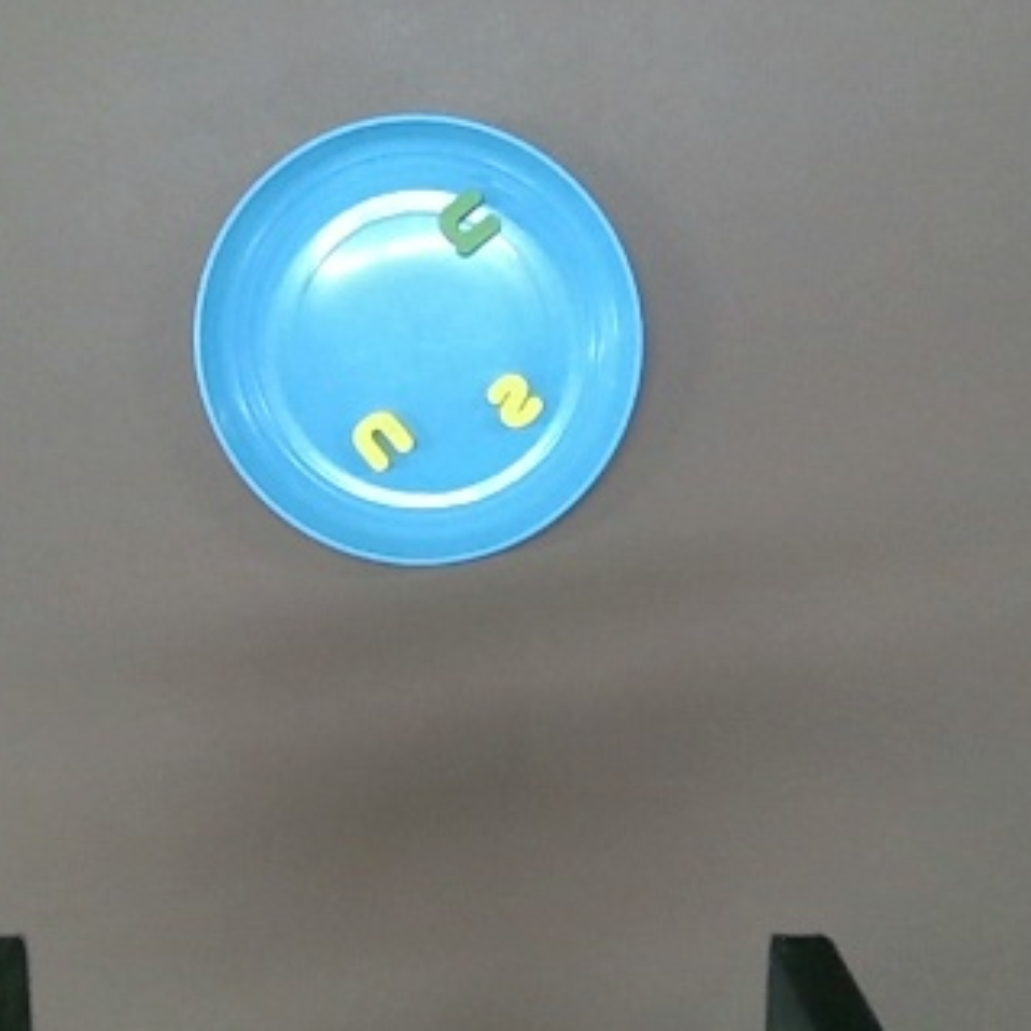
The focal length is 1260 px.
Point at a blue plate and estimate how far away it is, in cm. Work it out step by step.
Location: (418, 328)
Endpoints: (195, 340), (641, 340)
Size in the image = 641 - 195 = 446 px
True size ≈ 19.7 cm
Distance = focal length · true size / size in the image = 1260 · 19.7 / 446 = 55.7 cm
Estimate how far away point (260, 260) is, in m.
0.56
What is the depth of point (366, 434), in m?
0.57
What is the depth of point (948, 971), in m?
0.62
